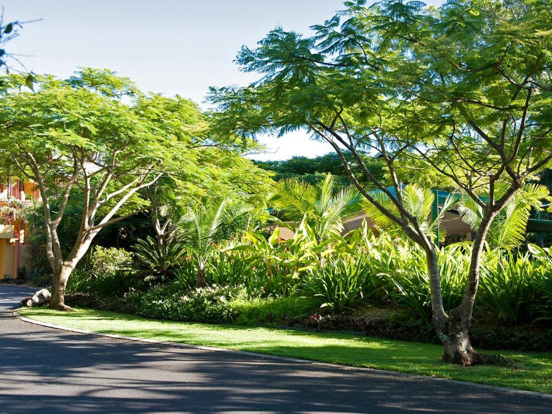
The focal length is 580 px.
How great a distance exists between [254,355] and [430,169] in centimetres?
517

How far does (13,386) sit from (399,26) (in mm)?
7523

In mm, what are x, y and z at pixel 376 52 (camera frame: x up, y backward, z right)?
(2536, -9474, 1647)

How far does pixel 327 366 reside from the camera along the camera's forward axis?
8.69 metres

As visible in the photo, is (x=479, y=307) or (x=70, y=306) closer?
(x=479, y=307)

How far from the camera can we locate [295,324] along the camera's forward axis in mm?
13161

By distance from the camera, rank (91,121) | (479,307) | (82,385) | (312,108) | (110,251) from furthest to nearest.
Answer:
(110,251)
(91,121)
(479,307)
(312,108)
(82,385)

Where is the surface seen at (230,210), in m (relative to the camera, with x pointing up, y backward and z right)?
(-0.12, -17.91, -1.43)

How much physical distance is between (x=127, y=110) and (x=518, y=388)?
11217 millimetres

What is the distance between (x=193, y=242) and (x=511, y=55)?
10.6 metres

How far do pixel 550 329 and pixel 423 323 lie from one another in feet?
7.69

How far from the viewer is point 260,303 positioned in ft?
46.8

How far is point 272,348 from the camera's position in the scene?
33.1 feet

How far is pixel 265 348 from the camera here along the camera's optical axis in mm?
10100

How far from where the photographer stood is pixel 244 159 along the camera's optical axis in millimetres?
19591

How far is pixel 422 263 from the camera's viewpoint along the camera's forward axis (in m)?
12.7

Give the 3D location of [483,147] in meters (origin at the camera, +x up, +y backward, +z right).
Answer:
(1.09, -10.72, 3.82)

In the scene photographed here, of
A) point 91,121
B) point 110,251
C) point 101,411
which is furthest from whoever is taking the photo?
point 110,251

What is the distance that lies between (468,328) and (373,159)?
47.6ft

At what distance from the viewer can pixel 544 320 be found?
407 inches

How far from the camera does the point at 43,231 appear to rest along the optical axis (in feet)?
110

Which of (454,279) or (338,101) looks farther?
(454,279)
